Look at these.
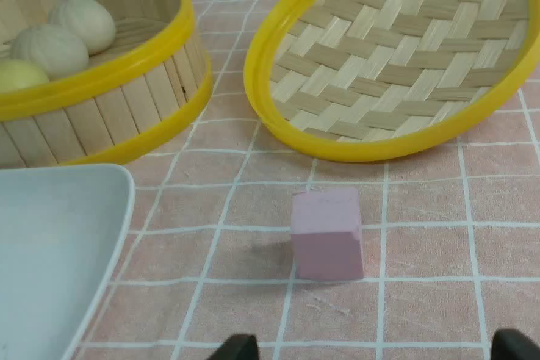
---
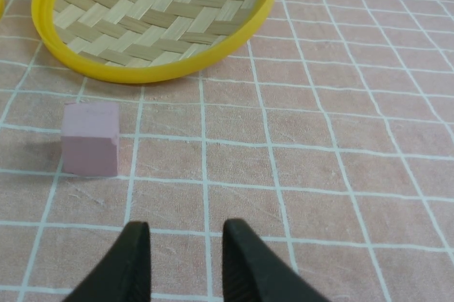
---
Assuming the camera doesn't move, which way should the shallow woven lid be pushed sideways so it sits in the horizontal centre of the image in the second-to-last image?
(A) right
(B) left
(B)
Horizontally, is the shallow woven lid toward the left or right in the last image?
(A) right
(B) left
(B)
